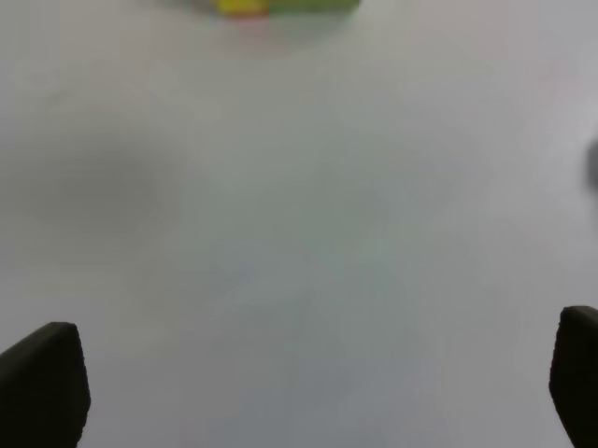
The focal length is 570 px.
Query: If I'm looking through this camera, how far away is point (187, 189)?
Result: Somewhere near 26.4 cm.
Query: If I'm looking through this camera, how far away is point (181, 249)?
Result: Somewhere near 27.0 cm.
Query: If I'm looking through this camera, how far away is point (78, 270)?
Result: Somewhere near 26.9 cm.
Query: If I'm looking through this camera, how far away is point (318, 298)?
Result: Somewhere near 28.1 cm.
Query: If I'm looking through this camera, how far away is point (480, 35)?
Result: Somewhere near 25.6 cm.
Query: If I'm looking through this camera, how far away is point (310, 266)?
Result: Somewhere near 27.7 cm.
